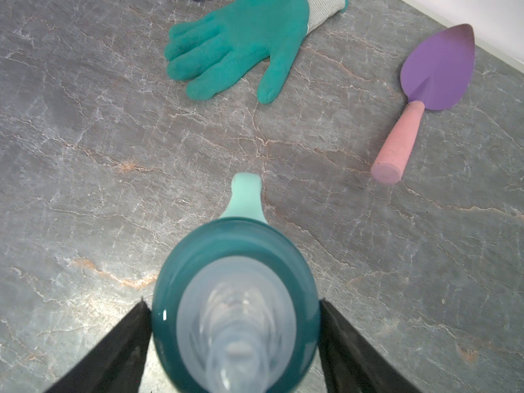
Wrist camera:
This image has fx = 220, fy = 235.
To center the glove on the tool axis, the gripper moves 0.9 inches right and 5.1 inches up.
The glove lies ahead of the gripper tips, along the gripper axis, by 9.5 inches.
